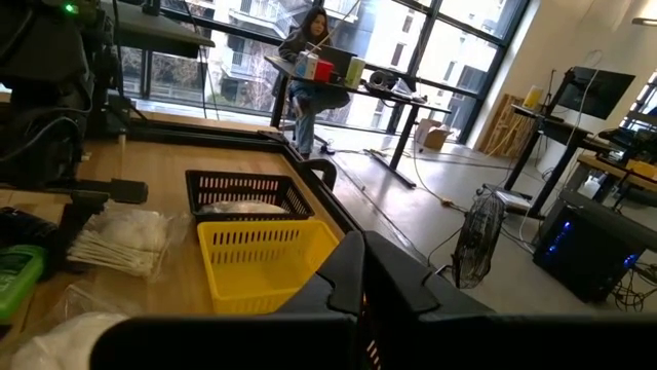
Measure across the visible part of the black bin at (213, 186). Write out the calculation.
Physical size ~ 15.5 cm
Edges: (189, 196), (299, 192)
Apparent size = sqrt((299 - 189)**2 + (196 - 192)**2) = 110 px
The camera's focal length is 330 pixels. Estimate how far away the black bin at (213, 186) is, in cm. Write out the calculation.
Depth = focal length * physical size / apparent size = 330 * 15.5 / 110 = 46.5 cm
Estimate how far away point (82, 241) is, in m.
0.331
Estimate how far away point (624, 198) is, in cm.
300.1
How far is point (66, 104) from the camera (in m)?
0.297
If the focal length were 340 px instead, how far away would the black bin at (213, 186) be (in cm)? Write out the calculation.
Depth = focal length * physical size / apparent size = 340 * 15.5 / 110 = 47.9 cm
